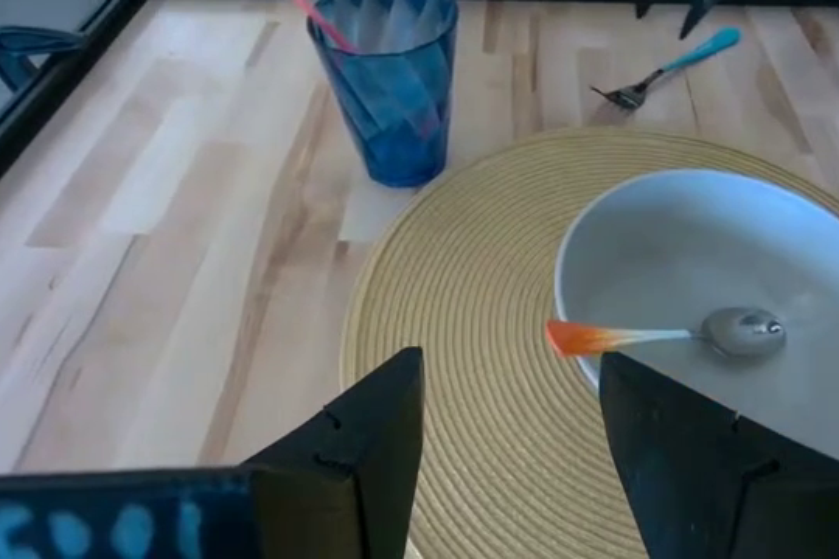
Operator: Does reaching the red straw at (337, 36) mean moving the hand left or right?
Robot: Compared with the jaws, the red straw at (337, 36) is off to the left.
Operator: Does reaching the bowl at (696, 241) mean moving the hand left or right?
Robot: Compared with the jaws, the bowl at (696, 241) is off to the right.
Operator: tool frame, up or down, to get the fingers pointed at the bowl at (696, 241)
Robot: In the gripper's frame, the vertical direction toward the bowl at (696, 241) is down.
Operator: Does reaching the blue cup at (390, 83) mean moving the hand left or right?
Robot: Compared with the jaws, the blue cup at (390, 83) is off to the left.
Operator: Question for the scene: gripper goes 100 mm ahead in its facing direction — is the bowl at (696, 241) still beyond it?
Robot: yep
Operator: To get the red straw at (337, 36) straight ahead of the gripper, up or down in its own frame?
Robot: For pointing at the red straw at (337, 36), the required vertical shift in the gripper's frame is up.
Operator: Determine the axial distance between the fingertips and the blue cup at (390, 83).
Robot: The approach depth from the fingertips to the blue cup at (390, 83) is about 9 in.
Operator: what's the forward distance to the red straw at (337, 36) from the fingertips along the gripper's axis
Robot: Ignoring sideways offset, the red straw at (337, 36) is ahead of the fingertips along the gripper's pointing direction by 10 in.
